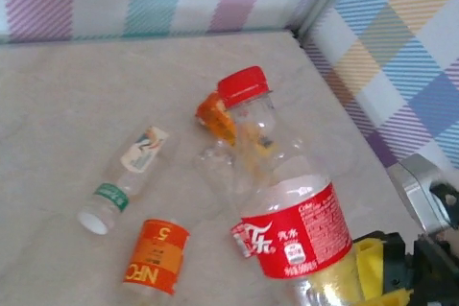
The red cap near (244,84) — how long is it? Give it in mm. Measured along its longest side, the red cap near (244,84) is about 29 mm.
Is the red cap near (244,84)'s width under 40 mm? Yep.
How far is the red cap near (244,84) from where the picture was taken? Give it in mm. Judging by eye, the red cap near (244,84) is 229 mm from the camera.
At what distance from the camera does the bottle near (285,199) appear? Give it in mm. The camera sees the bottle near (285,199) at a depth of 224 mm.
